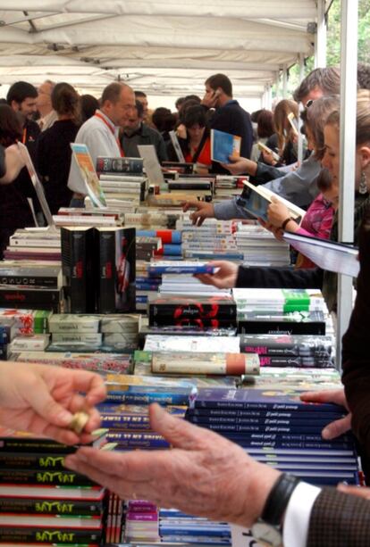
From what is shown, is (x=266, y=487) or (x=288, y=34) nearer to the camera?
(x=266, y=487)

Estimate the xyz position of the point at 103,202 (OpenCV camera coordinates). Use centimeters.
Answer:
(-43, -37, 480)

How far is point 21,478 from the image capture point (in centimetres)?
168

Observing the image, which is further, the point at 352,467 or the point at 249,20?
the point at 249,20

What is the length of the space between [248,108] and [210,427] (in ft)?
70.5

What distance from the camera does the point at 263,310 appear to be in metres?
2.55

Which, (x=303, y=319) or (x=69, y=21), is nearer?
(x=303, y=319)

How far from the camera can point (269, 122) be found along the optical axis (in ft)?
32.5

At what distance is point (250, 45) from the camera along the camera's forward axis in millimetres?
8148

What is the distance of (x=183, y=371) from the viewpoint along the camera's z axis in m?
2.14

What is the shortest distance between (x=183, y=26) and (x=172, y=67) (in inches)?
129

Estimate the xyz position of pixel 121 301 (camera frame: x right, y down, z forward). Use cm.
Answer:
(-20, 9, 295)

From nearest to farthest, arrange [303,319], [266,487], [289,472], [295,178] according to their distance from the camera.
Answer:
1. [266,487]
2. [289,472]
3. [303,319]
4. [295,178]

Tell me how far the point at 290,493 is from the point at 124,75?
12.5m

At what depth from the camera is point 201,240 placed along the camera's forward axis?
391 cm

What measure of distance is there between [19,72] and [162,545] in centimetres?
1085

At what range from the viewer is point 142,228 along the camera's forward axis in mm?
4320

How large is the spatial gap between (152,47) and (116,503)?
795cm

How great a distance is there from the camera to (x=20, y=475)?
168cm

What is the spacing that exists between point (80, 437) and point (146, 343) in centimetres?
90

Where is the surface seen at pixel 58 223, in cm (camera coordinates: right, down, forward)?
(-56, -22, 405)

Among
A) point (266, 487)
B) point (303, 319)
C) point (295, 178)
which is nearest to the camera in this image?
point (266, 487)

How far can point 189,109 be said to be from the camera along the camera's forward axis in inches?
303
